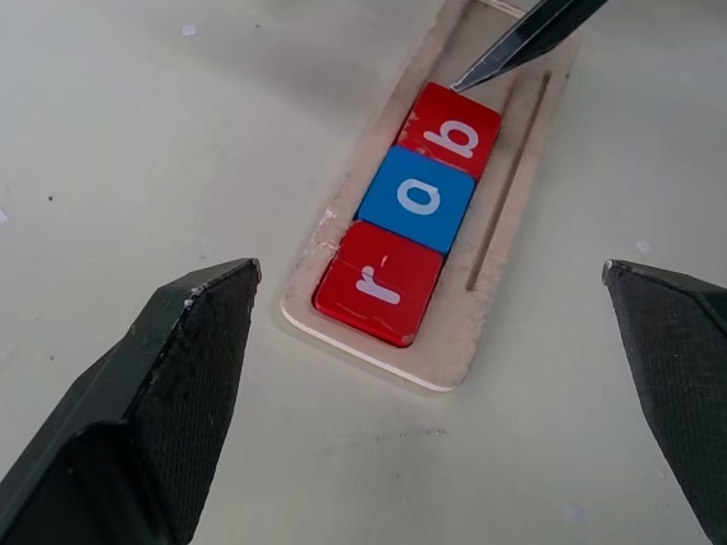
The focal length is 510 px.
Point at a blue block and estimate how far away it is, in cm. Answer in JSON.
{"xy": [417, 199], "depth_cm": 16.6}
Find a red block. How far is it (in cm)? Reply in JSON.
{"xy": [380, 280], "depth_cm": 15.3}
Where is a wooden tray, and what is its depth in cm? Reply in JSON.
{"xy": [470, 22], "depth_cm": 21.3}
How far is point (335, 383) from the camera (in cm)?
14.3
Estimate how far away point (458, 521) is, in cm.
13.4
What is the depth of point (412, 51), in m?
0.201
